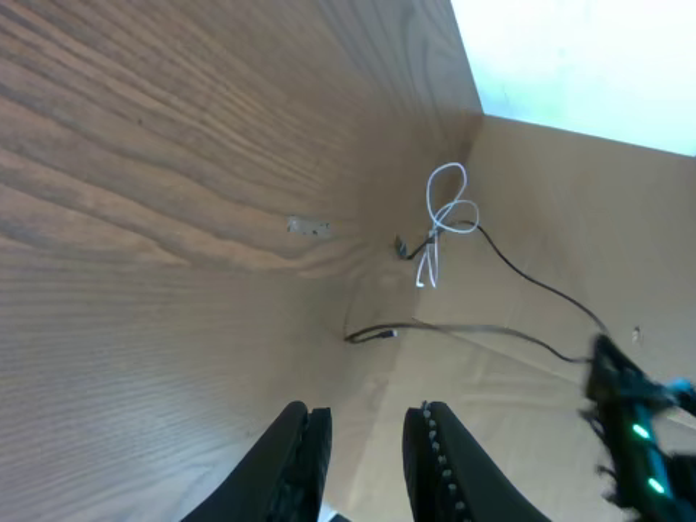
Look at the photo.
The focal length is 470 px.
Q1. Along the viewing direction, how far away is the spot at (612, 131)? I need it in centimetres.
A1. Maybe 75cm.

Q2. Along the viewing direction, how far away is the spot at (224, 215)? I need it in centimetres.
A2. Maybe 32cm.

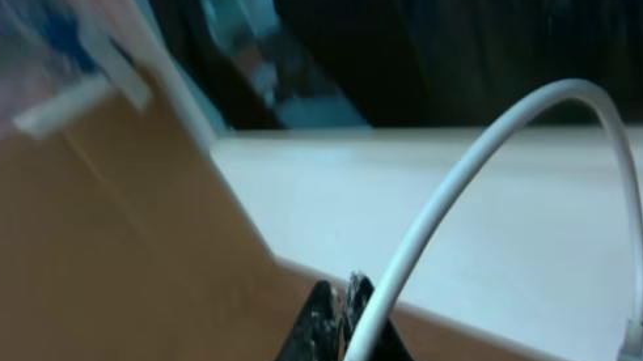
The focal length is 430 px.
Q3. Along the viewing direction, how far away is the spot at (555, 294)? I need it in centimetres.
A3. Maybe 56cm.

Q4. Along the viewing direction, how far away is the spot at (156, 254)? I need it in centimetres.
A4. Maybe 97cm.

